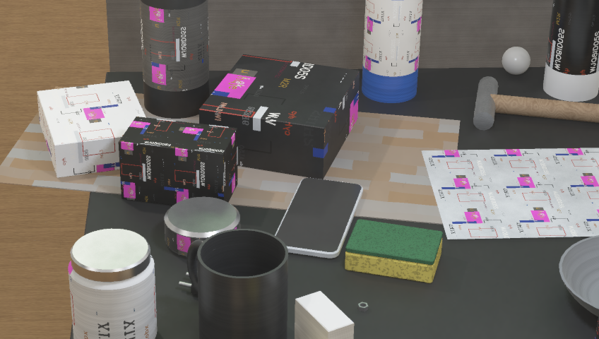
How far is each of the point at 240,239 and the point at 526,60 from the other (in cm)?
69.4

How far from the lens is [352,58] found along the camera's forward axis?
2.148m

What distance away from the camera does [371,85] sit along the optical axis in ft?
6.070

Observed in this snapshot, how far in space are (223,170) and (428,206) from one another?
24.8cm

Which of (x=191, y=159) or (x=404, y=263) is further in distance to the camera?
(x=191, y=159)

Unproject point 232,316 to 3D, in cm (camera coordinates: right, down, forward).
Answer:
(-6.5, 14.3, 132.2)

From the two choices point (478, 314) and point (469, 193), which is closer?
point (478, 314)

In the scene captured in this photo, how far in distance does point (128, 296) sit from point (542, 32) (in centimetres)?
105.4

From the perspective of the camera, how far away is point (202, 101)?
1807 millimetres

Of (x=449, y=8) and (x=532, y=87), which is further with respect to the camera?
(x=449, y=8)

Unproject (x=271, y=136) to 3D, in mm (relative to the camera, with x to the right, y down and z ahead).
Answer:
(-34, -40, 1655)

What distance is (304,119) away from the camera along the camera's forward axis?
164.6cm

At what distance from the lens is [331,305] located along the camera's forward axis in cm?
131.6

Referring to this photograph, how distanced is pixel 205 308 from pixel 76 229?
169.3 centimetres

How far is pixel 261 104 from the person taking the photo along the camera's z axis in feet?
5.512

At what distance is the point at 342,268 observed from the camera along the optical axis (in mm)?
1498

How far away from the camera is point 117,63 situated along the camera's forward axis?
2127 millimetres

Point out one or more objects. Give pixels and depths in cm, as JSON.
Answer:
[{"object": "can", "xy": [198, 222], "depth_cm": 151.0}, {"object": "ball", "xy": [516, 60], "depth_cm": 191.1}]
